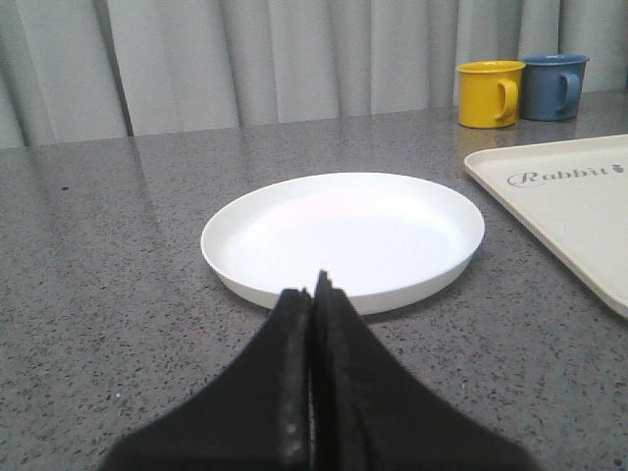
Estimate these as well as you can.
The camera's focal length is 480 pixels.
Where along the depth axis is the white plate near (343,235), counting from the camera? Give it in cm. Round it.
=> 35
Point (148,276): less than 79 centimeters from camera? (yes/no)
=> Yes.
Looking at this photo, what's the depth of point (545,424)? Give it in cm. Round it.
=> 19
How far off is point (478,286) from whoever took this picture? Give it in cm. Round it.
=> 28
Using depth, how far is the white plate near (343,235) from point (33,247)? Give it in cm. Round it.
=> 24
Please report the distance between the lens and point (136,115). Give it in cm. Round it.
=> 69
